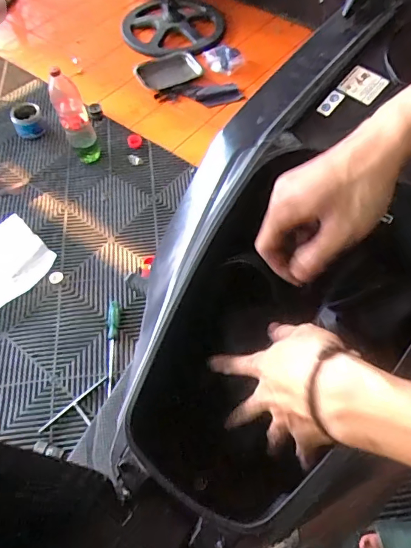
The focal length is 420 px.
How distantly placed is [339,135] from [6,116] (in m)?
1.509

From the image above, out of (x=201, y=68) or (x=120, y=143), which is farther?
(x=201, y=68)

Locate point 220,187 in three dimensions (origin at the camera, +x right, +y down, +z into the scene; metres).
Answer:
(0.016, -0.094, 0.463)

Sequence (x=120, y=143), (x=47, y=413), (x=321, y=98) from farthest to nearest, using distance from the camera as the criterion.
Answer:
(x=120, y=143) > (x=47, y=413) > (x=321, y=98)

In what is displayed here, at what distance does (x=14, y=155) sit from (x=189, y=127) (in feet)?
2.052

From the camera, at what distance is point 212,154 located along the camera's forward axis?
0.489 metres

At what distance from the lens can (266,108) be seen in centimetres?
48.0

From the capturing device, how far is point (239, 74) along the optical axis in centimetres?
171.3

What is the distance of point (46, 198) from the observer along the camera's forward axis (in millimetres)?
1382

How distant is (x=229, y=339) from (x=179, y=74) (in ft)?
4.915

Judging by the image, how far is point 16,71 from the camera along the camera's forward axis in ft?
5.548

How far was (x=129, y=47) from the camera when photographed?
1901 mm

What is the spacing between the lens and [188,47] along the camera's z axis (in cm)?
176.0

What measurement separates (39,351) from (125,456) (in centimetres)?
81.2

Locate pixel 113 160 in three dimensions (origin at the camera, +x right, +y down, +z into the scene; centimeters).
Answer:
(-31.7, -39.0, 146.8)

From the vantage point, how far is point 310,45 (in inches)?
19.93

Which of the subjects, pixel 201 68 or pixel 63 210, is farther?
pixel 201 68

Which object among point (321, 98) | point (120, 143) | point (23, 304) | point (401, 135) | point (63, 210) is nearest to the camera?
point (401, 135)

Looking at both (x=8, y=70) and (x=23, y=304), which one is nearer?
(x=23, y=304)

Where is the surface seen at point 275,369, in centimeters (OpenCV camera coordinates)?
(5.7, 7.7, 33.8)

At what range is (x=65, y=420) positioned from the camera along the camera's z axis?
3.309 feet

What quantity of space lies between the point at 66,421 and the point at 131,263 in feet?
1.515

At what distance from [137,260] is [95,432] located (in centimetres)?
63.7
